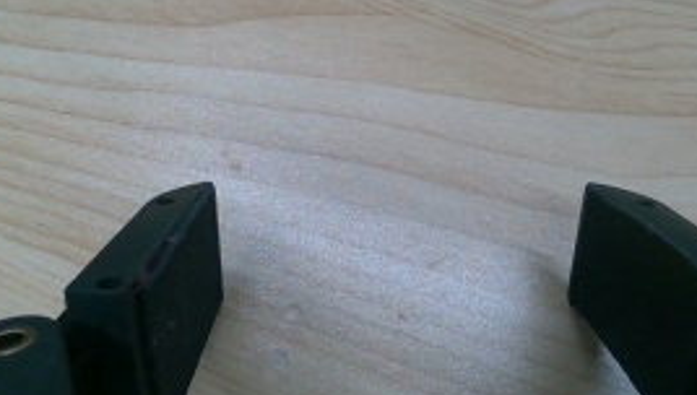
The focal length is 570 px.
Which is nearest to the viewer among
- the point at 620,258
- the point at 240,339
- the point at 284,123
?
the point at 620,258

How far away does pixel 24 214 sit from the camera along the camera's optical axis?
0.372 ft

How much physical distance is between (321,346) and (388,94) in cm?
5.8

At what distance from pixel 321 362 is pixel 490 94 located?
69mm

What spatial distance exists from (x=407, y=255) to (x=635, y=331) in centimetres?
4.4

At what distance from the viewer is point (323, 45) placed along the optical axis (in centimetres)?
13.4

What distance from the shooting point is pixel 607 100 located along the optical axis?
126mm

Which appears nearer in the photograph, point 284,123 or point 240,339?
point 240,339

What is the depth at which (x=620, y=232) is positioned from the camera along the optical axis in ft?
0.258

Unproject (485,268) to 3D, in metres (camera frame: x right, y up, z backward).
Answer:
(0.026, -0.014, -0.107)

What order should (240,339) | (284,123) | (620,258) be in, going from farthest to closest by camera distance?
(284,123) > (240,339) > (620,258)

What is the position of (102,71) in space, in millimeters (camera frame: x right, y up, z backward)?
(-57, 29, -131)

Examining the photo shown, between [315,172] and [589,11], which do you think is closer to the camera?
[315,172]

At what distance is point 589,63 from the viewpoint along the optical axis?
131 millimetres

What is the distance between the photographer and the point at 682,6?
5.48 inches

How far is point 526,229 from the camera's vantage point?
111 millimetres

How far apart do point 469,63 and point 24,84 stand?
4.03 inches

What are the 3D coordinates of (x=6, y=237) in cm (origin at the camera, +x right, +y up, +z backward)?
(-6.7, -0.8, -11.1)

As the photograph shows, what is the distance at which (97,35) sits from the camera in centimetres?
13.6

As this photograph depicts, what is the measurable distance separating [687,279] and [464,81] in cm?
7.4

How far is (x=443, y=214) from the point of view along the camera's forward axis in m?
0.113

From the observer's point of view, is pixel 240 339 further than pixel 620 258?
Yes

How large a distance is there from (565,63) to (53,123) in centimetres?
11.6
